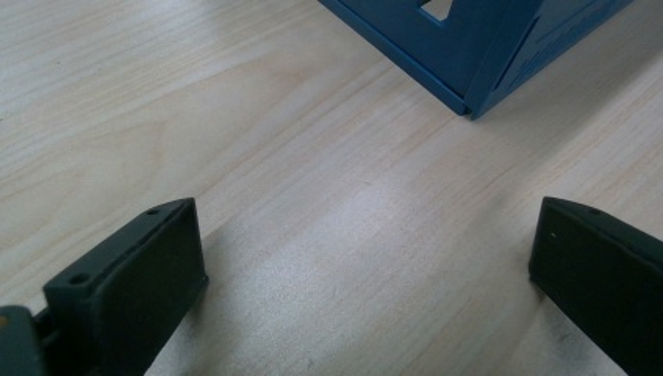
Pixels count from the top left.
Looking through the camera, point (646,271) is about 57 mm away.
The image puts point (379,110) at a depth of 124 mm.
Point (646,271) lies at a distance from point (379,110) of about 87 mm.
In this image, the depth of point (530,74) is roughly 125 mm.
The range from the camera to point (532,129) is 121 mm.
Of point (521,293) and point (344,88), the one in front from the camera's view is point (521,293).
